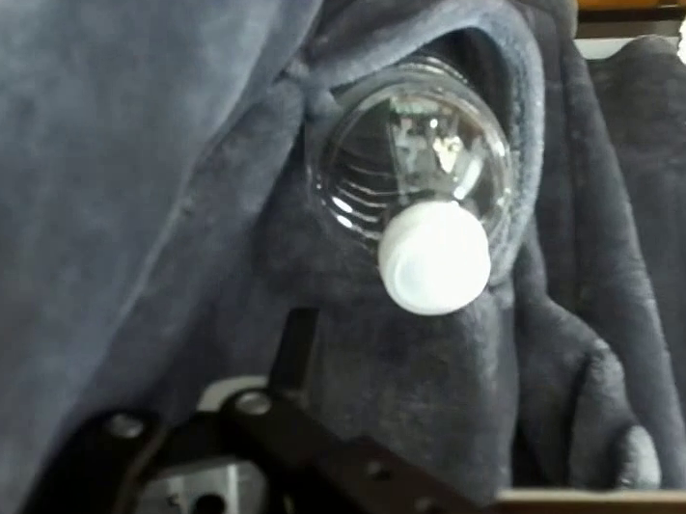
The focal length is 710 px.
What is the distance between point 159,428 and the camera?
0.360 feet

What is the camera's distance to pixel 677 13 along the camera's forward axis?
0.85m

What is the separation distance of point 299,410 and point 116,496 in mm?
31

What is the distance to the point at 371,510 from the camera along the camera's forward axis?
3.32 inches

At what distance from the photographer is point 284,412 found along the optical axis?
115 mm

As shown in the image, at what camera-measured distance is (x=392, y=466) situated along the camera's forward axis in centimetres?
9.3

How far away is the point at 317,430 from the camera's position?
0.11m

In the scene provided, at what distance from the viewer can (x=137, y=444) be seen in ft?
0.34

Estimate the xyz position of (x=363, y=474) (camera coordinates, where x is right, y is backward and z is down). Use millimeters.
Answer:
(3, -91, 28)

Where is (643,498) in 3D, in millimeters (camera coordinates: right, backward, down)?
(42, -96, 33)

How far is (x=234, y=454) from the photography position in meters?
0.11

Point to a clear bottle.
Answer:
(423,137)

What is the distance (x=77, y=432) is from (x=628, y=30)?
0.77m
